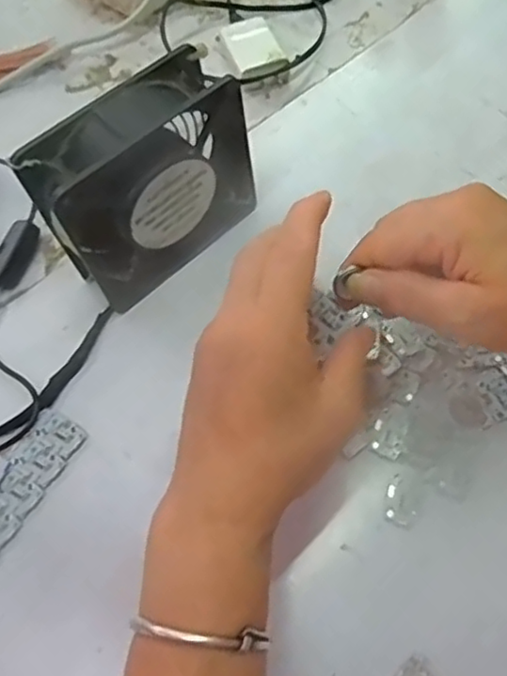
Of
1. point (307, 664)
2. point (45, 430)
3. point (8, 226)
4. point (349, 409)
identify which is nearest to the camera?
point (349, 409)

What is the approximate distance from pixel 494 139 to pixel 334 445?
11.61 inches

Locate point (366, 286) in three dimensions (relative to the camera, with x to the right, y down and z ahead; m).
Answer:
(0.053, -0.024, 0.286)

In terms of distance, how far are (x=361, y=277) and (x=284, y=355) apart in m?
0.059

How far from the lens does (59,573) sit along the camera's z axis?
13.66 inches

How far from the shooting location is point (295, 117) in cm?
46.3

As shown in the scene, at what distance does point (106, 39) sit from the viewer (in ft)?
1.691

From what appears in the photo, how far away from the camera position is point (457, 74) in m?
0.476

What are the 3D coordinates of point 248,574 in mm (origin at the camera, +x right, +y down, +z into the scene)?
(-1, 92, 253)

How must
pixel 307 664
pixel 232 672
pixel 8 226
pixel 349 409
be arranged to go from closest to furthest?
pixel 232 672 < pixel 349 409 < pixel 307 664 < pixel 8 226

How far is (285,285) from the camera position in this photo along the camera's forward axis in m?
0.262

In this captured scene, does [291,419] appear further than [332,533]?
No

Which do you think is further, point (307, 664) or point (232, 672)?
point (307, 664)

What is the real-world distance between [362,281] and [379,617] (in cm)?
16.8

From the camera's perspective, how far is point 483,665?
0.992ft

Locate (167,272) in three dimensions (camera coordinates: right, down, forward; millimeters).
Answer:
(-53, -43, 405)

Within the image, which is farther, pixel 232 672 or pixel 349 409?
pixel 349 409

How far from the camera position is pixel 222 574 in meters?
0.248

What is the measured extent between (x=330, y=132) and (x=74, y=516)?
30.7 centimetres

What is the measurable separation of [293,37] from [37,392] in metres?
0.342

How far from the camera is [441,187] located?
1.395 feet

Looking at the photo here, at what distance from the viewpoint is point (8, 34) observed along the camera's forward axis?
0.527 meters

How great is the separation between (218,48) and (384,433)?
1.120 feet
